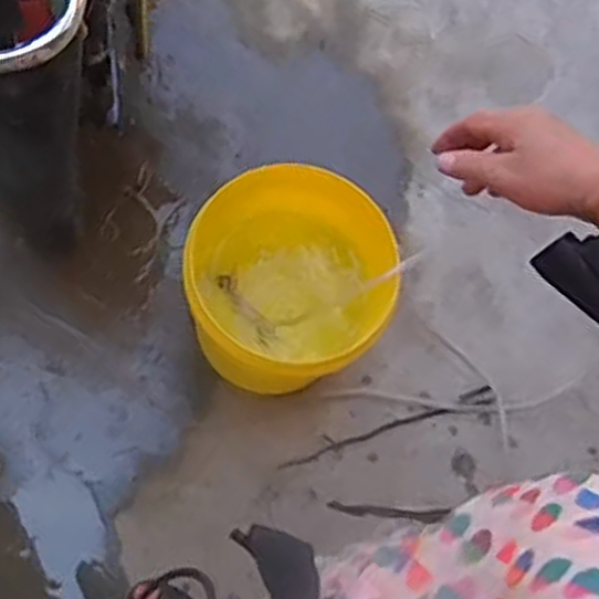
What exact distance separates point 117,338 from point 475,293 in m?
0.662

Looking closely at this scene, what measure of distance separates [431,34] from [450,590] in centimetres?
150.4

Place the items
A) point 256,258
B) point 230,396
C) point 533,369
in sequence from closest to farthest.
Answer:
point 256,258 → point 230,396 → point 533,369

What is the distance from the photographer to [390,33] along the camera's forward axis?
5.474ft

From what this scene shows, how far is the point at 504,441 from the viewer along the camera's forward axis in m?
1.496

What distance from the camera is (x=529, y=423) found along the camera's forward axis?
5.011 feet

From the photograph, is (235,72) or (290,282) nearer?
(290,282)

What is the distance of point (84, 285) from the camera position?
1.364 m

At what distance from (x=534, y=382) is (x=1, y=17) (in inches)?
47.74

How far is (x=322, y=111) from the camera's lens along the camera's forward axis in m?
1.616

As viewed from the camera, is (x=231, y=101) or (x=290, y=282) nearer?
(x=290, y=282)

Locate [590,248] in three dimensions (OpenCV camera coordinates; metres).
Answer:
(0.180, -0.036, 0.547)

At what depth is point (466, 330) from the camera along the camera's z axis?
1555 millimetres

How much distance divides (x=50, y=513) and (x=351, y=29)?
109.3 cm

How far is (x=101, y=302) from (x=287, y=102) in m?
0.556

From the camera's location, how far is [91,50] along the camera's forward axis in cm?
115.0

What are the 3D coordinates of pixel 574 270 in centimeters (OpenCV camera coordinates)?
(17.2, -2.2, 55.6)

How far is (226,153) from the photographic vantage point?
154.7 centimetres

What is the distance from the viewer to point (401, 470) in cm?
138.3

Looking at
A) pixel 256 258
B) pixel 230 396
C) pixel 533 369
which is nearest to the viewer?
pixel 256 258

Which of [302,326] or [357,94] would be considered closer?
[302,326]

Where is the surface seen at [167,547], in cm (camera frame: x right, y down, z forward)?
(-22.1, 39.8, 138.3)

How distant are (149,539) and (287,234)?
554mm
